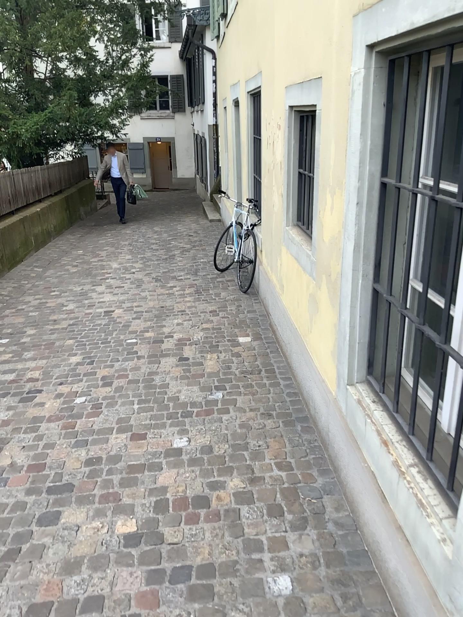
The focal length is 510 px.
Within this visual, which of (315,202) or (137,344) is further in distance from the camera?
(137,344)

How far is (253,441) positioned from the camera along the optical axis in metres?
2.76

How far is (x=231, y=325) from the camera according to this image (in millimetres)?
4473

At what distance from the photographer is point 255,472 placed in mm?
2488

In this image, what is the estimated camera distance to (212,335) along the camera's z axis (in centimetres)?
427

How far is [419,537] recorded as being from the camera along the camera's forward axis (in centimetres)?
152

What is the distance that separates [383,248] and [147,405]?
5.98ft

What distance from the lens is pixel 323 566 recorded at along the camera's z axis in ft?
6.30

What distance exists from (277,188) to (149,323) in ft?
5.50

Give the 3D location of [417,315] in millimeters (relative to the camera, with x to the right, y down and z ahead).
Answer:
(600, 45, 1651)

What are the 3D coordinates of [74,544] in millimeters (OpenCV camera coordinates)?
(-630, 983, 2076)

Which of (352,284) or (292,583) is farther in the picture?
(352,284)

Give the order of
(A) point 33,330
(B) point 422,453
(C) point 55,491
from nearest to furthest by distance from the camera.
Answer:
(B) point 422,453 < (C) point 55,491 < (A) point 33,330

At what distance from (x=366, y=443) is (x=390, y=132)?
1.18 metres

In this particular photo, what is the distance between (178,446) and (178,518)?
57 cm

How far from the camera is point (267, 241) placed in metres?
4.34

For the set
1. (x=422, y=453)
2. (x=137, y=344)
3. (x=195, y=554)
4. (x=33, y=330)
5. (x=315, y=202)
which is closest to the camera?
(x=422, y=453)

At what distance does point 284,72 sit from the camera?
11.0 ft

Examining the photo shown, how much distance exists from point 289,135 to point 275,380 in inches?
64.2

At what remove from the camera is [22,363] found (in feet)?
13.1

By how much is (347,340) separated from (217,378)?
4.82 feet

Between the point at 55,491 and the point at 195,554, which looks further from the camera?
the point at 55,491

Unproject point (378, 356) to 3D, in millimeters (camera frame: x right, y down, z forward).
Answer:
(635, 236, 2203)
